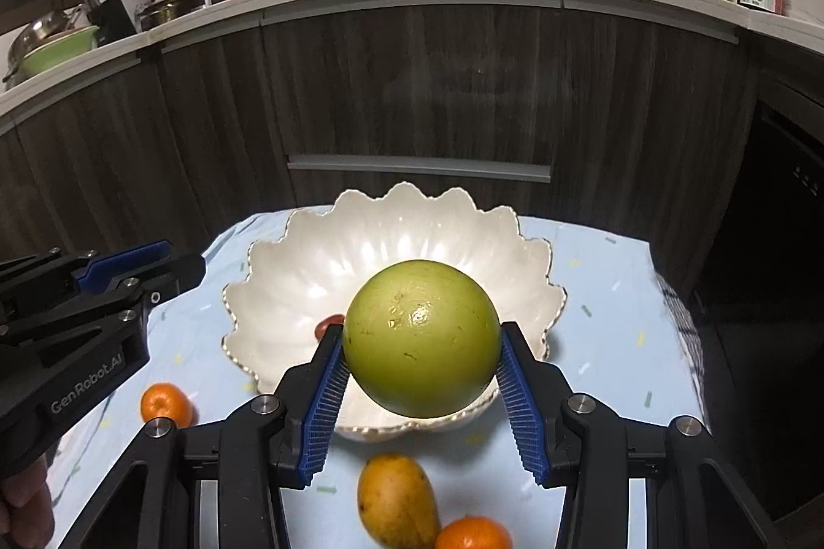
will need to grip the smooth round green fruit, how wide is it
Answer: Around 4.3 centimeters.
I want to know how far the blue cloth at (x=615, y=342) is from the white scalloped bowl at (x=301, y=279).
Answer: Around 30.9 centimeters.
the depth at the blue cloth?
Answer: Around 30.0 centimeters.
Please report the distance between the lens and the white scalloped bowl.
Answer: Around 36.9 centimeters.
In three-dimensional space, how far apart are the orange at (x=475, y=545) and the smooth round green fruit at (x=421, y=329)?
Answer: Around 16.2 centimeters.
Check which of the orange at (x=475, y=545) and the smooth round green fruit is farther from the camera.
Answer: The orange.
